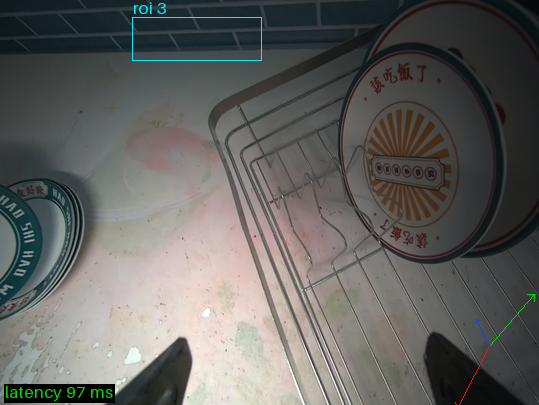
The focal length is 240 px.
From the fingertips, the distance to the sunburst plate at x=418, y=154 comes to 18.3 cm.
